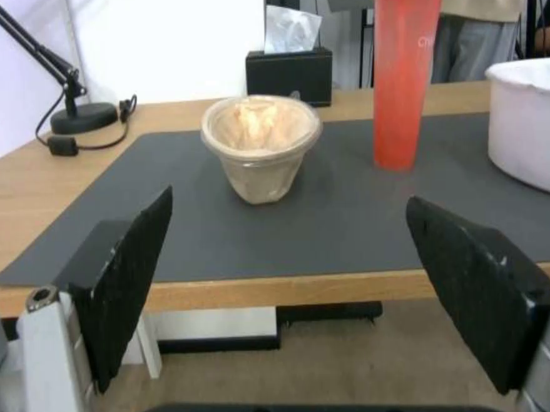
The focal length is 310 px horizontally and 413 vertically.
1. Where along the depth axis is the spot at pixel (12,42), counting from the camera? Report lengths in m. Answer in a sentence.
From the viewpoint of this photo, the spot at pixel (12,42) is 0.790 m away.
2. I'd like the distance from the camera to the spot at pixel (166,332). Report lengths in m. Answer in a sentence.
The camera depth at the spot at pixel (166,332) is 1.225 m.
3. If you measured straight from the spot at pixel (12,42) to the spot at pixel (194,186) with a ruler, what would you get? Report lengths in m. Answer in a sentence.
A straight line from the spot at pixel (12,42) to the spot at pixel (194,186) would be 0.760 m long.
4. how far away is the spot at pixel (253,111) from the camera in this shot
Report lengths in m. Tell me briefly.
The spot at pixel (253,111) sits 0.477 m from the camera.
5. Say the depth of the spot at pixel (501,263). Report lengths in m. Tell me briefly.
The spot at pixel (501,263) sits 0.082 m from the camera.
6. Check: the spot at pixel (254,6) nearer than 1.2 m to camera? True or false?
True.
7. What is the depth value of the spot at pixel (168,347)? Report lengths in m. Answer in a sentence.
Looking through the camera, the spot at pixel (168,347) is about 1.240 m away.
